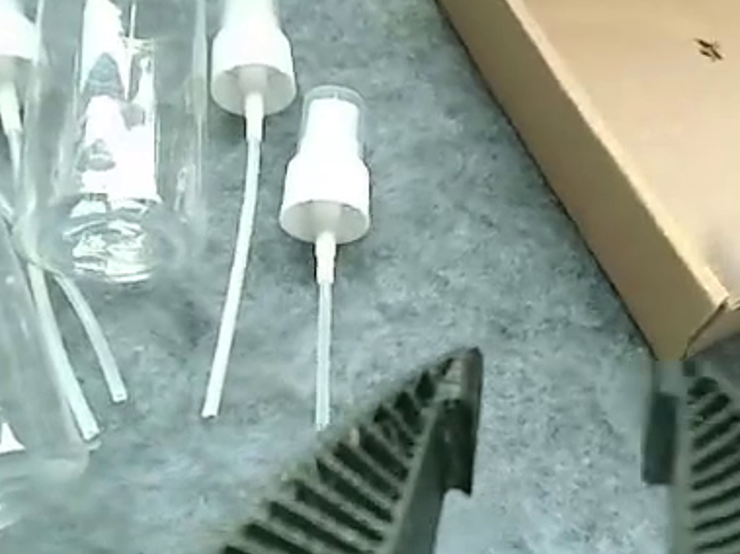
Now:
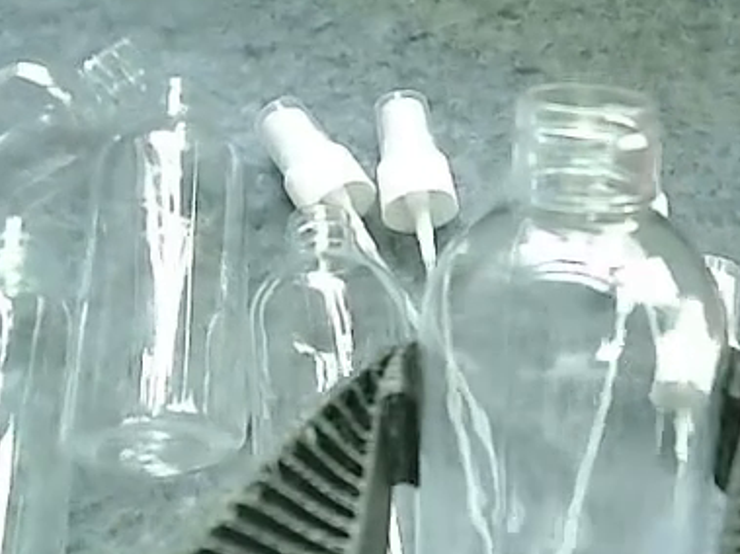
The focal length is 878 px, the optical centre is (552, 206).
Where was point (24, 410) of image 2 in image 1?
out of view
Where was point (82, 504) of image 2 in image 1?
out of view
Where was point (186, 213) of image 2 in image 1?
out of view
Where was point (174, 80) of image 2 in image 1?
out of view
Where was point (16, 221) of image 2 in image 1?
out of view
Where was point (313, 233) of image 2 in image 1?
out of view
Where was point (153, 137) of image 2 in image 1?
out of view
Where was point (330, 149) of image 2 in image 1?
out of view
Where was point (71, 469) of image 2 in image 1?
out of view
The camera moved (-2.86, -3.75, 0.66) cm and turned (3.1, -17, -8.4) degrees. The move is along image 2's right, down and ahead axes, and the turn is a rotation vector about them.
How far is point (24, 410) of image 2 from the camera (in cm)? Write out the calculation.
Same point in image 1: out of view, so can't triangulate
Estimated depth ~ 23.6 cm
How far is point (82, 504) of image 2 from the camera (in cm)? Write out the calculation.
Same point in image 1: out of view, so can't triangulate
Estimated depth ~ 22.3 cm
